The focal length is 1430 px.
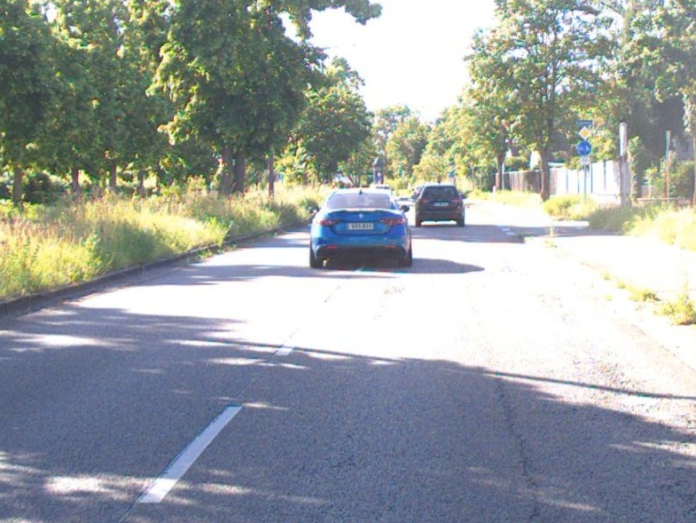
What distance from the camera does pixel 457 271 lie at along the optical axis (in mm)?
25155

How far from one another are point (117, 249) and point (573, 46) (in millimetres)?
50806

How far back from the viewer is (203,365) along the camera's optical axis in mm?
12430

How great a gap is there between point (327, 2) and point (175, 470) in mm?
44146

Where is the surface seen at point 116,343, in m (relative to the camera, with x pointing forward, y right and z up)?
(14.30, -2.25, -0.75)

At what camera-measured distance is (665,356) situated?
12839 mm

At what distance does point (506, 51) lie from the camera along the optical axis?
68.2 metres

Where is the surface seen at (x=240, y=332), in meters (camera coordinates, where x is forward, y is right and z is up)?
(15.13, -1.11, -0.69)

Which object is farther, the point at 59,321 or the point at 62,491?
the point at 59,321

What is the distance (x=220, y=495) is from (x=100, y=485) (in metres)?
0.69

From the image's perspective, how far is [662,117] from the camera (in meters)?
75.3

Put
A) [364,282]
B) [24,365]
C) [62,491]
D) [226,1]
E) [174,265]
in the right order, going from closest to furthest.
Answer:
[62,491], [24,365], [364,282], [174,265], [226,1]

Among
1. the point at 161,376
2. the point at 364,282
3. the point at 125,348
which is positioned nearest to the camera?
the point at 161,376

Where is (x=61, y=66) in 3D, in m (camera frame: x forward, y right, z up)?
(77.94, -15.25, 10.01)

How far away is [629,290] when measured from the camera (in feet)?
60.5

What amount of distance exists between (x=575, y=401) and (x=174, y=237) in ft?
68.9

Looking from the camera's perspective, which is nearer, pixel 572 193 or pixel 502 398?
pixel 502 398

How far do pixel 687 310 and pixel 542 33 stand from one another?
184 feet

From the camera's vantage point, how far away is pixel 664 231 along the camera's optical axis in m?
30.5

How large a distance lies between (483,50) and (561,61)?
4.16 m

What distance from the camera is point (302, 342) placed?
14.0 meters

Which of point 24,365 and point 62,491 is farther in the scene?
point 24,365

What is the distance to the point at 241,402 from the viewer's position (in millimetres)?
10275
